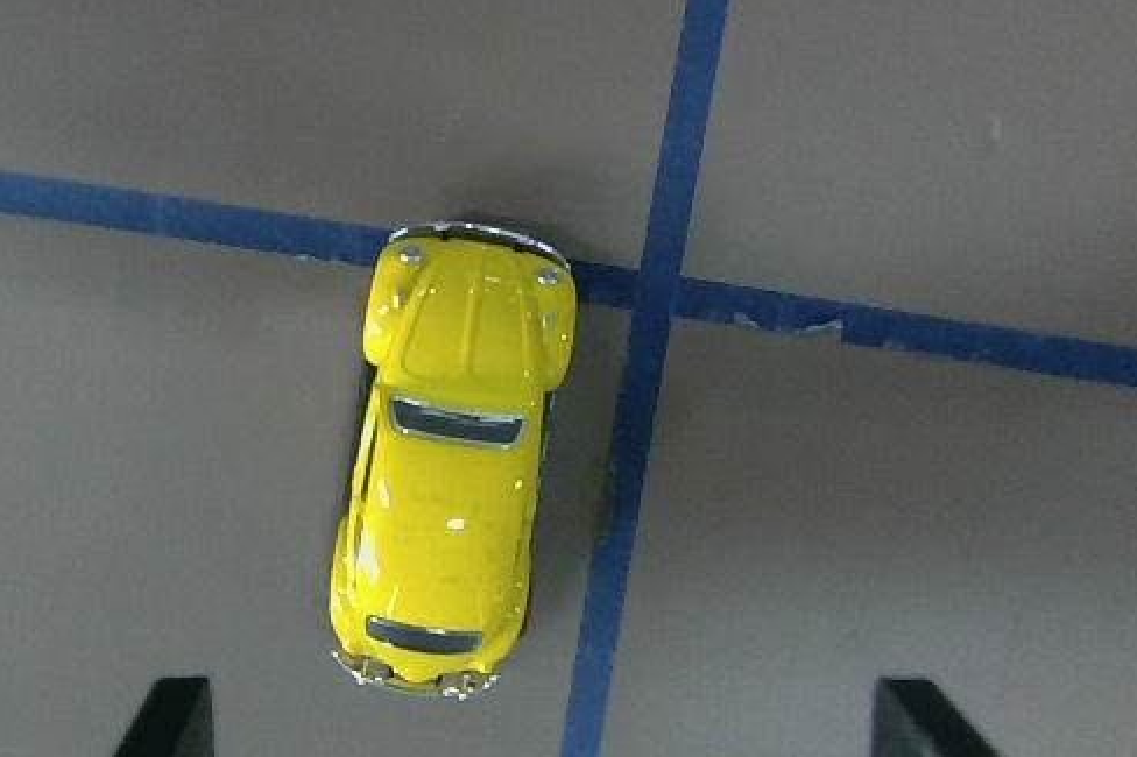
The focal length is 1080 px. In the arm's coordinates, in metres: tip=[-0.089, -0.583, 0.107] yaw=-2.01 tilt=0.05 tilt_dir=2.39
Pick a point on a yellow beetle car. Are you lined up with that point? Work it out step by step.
Yellow beetle car: at (469, 334)
Going straight down, the gripper lands at: (513, 527)
Offset right in the image ~ -0.009 m
Offset up in the image ~ 0.043 m
Image right, in the arm's axes = (cos(yaw), sin(yaw)) = (cos(-2.01), sin(-2.01)) = (-0.425, -0.905)
Image up, in the arm's axes = (-sin(yaw), cos(yaw)) = (0.905, -0.425)
Move = offset right * image right + offset up * image up = -0.009 * (-0.425, -0.905) + 0.043 * (0.905, -0.425) = (0.043, -0.010) m
Goal = tip + move = (-0.089, -0.583) + (0.043, -0.010) = (-0.046, -0.593) m
Length of the move = sqrt(0.043**2 + (-0.010)**2) = 0.044 m
Lined up (within 0.02 m)? 0.044 >= 0.02, so no
